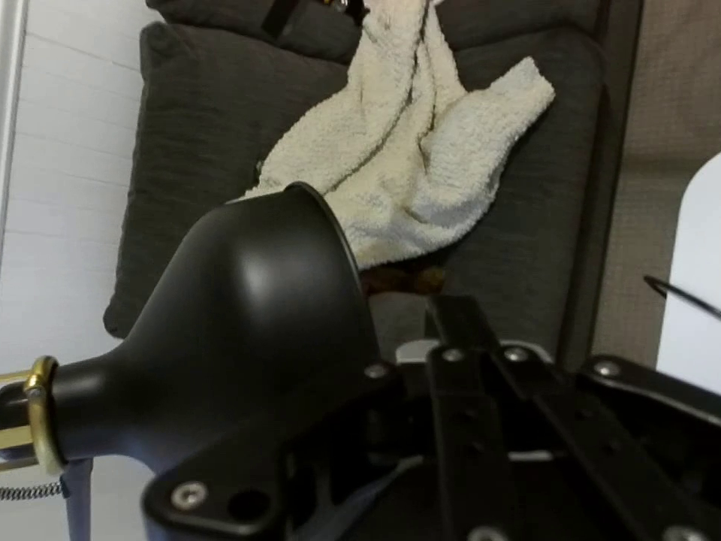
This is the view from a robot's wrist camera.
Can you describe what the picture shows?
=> A cream-coloured textured blanket lies crumpled on a dark grey sofa, with a black lamp shade and dark gripper parts in the foreground.
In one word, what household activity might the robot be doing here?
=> Tidying
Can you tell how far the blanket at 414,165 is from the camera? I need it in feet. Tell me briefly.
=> Roughly 4.2 ft from the viewpoint.
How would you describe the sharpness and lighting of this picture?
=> Slightly blurry and dimly lit
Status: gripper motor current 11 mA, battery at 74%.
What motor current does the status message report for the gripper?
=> The gripper motor current is 11 mA.
